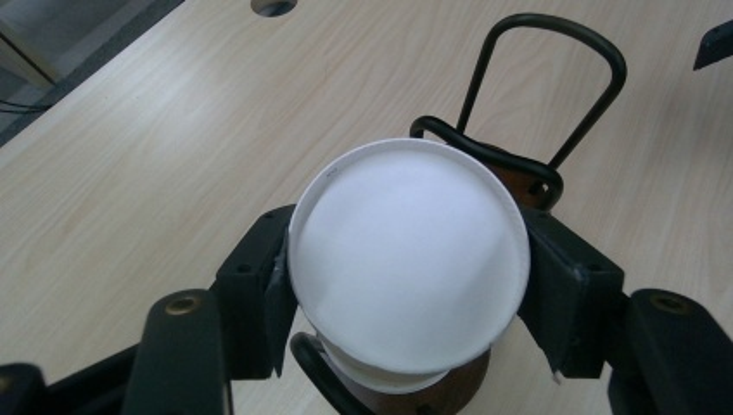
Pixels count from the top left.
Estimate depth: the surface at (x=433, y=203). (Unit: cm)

roughly 8.6 centimeters

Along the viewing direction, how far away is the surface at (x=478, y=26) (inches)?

roughly 14.2 inches

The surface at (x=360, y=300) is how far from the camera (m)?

roughly 0.079 meters

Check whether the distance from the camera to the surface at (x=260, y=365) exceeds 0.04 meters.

yes

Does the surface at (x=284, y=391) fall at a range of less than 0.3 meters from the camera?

yes

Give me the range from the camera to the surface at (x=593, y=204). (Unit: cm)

roughly 27.6 centimeters

